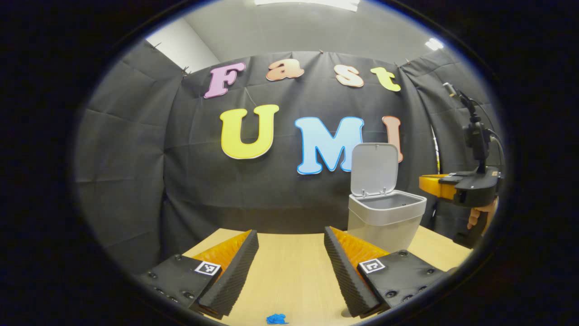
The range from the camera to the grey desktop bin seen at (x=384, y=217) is 296mm.
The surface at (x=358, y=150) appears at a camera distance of 510mm.
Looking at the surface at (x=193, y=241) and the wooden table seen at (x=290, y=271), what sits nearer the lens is the wooden table seen at (x=290, y=271).
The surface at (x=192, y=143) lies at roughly 805mm from the camera.
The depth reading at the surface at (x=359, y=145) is 507mm.
